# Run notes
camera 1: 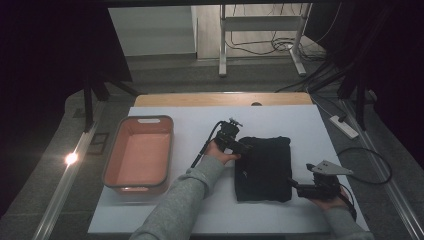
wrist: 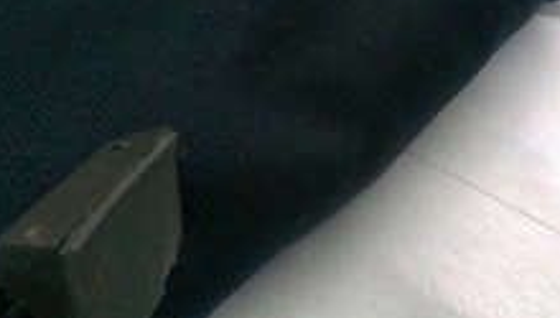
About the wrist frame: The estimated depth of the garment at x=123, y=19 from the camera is 129mm.
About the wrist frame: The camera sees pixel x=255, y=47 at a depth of 120mm.
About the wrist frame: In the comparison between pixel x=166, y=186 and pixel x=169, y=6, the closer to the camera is pixel x=166, y=186.
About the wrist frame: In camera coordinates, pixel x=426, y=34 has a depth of 115mm.
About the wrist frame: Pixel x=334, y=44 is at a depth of 114mm.
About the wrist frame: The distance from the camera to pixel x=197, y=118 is 104mm.
